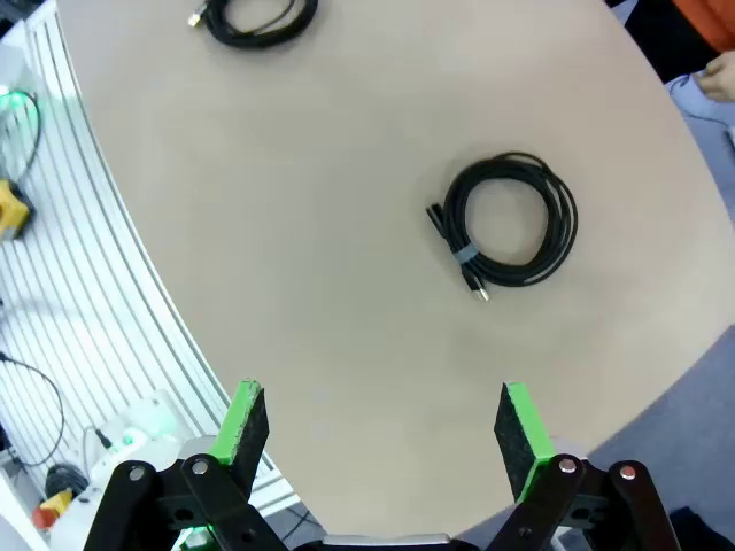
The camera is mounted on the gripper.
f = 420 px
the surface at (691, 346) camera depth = 15 inches.
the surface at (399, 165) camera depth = 15 inches.
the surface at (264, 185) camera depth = 15 inches.
